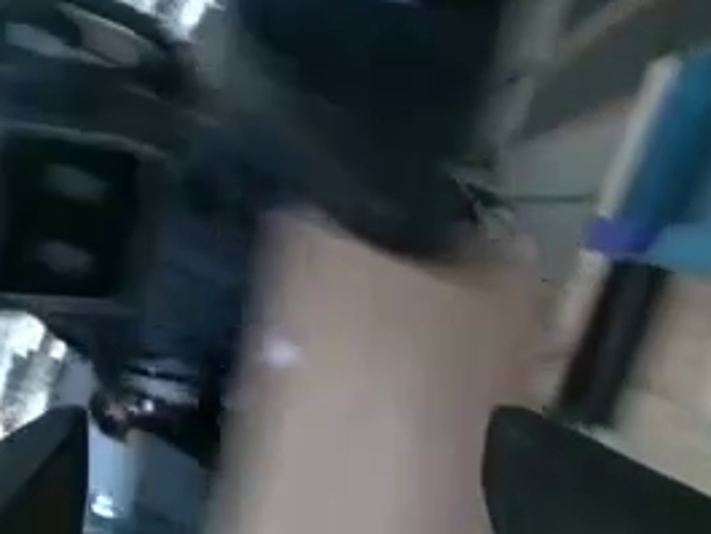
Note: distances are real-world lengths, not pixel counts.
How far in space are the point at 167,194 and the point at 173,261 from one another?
0.63 inches

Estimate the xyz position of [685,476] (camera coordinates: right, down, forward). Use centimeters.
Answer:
(20.4, 13.3, 58.6)

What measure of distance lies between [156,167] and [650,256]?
50.2 centimetres

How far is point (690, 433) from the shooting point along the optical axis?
0.600 metres

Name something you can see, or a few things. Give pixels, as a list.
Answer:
- block [374,428]

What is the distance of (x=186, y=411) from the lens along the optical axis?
0.664 feet

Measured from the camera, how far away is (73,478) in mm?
92

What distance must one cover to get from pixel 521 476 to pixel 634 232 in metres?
0.595

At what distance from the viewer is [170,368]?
20.7 centimetres

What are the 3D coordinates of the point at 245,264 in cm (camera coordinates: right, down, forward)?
(-2.6, -0.1, 20.2)

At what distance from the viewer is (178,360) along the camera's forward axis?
0.207 meters

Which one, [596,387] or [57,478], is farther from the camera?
[596,387]

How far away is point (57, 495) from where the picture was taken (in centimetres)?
8.6

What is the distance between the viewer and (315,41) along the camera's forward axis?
0.569 feet

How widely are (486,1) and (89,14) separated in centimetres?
13.8

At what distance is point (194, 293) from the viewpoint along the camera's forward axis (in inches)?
8.13
